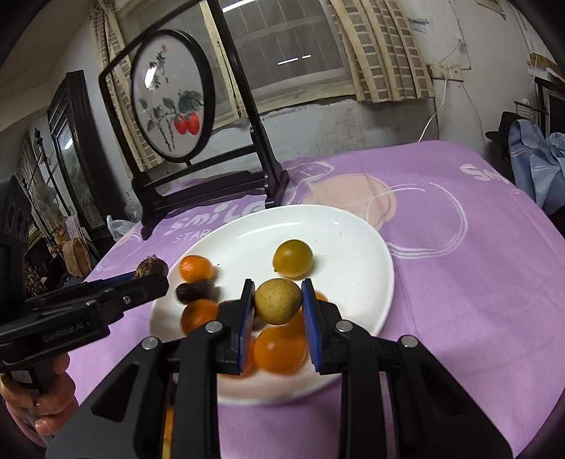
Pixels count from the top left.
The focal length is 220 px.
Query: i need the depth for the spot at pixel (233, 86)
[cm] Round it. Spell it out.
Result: Eighty-two centimetres
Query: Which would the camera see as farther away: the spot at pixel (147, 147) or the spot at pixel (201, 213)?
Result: The spot at pixel (147, 147)
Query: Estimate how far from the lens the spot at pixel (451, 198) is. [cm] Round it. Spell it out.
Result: Twenty-three centimetres
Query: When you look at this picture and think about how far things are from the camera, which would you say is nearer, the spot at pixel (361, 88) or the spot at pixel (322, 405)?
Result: The spot at pixel (322, 405)
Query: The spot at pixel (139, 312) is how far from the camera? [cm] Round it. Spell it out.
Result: Twenty-five centimetres
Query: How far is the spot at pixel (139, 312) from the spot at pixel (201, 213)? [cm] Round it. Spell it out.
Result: Twenty-five centimetres
